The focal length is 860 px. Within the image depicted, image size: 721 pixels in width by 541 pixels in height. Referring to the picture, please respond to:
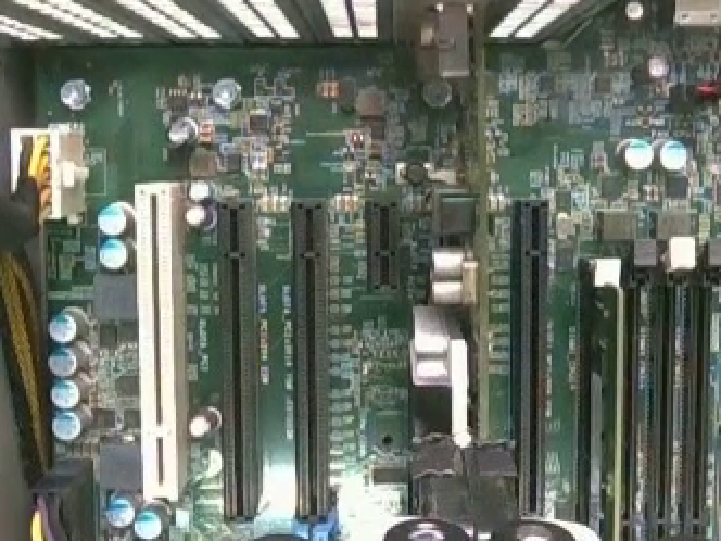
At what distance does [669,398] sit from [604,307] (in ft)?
0.136

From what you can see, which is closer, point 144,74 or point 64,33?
point 64,33

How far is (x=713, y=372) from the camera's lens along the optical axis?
244mm

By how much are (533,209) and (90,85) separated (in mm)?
128

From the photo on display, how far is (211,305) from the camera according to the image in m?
0.245

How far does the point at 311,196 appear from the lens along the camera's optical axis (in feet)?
0.790

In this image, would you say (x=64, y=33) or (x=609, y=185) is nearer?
(x=64, y=33)

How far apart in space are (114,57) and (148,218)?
0.047 meters

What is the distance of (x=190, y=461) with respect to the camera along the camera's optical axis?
250mm

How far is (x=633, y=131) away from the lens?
0.236 m

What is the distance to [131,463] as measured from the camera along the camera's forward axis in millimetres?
248

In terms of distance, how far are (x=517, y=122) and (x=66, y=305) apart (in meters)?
0.137

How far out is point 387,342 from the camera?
0.806ft

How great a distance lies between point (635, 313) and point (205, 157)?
12.8 cm

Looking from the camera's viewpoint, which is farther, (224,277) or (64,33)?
(224,277)

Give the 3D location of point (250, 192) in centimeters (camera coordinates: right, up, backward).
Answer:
(-3.1, 2.2, -24.1)

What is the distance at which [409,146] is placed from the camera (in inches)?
9.38

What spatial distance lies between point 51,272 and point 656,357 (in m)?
0.173

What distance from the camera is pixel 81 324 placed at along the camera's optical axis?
9.58 inches

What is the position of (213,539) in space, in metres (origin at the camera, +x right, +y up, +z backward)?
(-0.042, -0.077, -0.254)

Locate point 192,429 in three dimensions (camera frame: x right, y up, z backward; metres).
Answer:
(-0.046, -0.043, -0.241)
